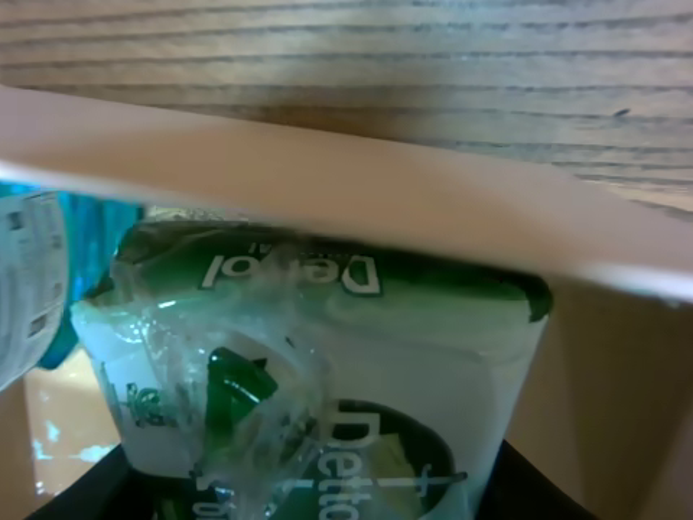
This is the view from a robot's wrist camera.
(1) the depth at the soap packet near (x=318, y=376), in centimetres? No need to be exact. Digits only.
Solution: 5
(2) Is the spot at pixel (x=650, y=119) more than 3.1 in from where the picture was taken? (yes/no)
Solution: Yes.
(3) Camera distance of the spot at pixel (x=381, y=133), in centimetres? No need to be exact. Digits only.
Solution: 15
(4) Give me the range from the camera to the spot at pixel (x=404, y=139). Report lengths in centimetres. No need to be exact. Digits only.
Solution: 15
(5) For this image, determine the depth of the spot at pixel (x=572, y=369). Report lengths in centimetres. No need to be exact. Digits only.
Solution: 16
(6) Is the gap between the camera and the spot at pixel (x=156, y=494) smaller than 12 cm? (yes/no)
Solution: Yes.
